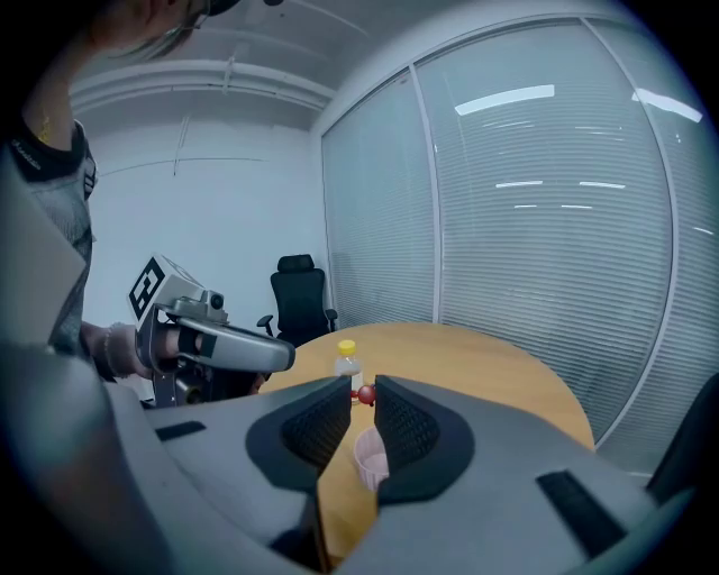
| camera-to-point at 380,161 distance (millimeters) | 1002 |
| distance from camera to the point at 504,371 (millimeters) | 439 |
| spatial distance the point at 481,193 to the point at 376,310 (millimeters) | 1006 |
| 3D dist the point at 219,286 to the point at 501,224 (millimeters) | 2088 |
| range offset the point at 219,286 behind the point at 489,336 (millimeters) | 639 |
| the point at 376,310 distance to camera (millimeters) | 1300 |
| 3D dist the point at 504,371 to the point at 380,161 (millimeters) | 1332 |
